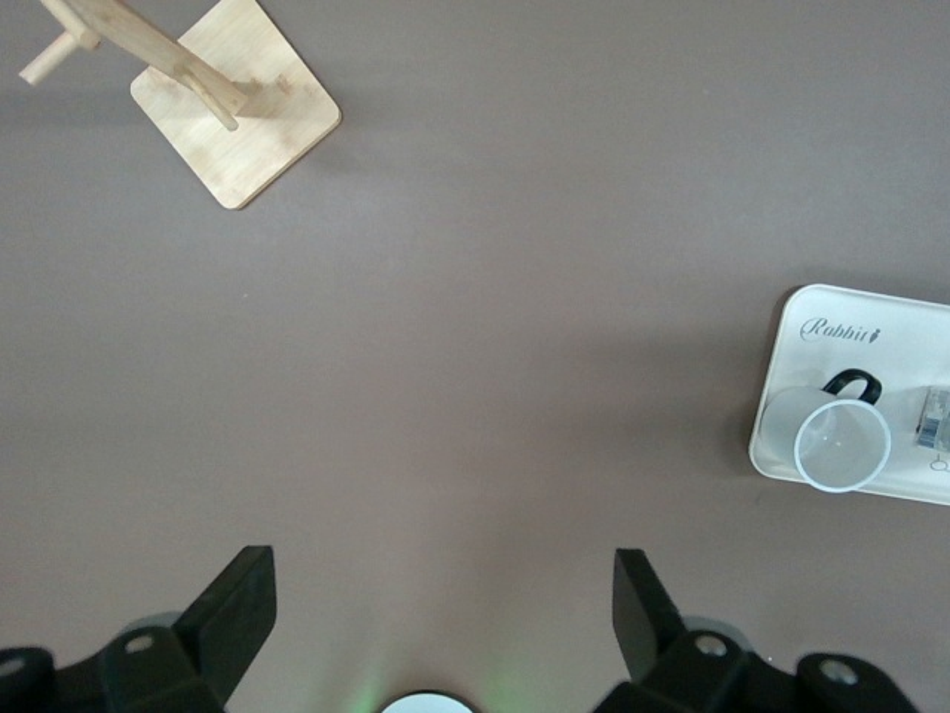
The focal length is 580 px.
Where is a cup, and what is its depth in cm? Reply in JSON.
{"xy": [833, 437], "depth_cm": 64.2}
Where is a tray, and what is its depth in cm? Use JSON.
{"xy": [836, 327], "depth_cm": 63.0}
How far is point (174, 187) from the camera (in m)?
0.61
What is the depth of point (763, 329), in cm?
63.5
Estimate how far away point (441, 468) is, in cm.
66.4
